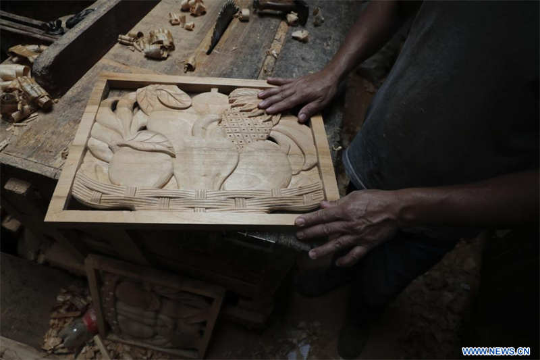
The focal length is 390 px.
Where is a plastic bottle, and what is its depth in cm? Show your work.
Location: (79, 329)
Edges: (64, 345), (95, 315)
Span in the image = sqrt((95 - 64)^2 + (345 - 315)^2) = 43 px
Real span ≈ 14.0 cm
Depth = focal length * real span / span in the image = 390 * 14.0 / 43 = 127.0 cm
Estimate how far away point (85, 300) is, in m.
1.347
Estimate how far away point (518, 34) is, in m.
0.645
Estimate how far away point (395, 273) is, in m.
0.995
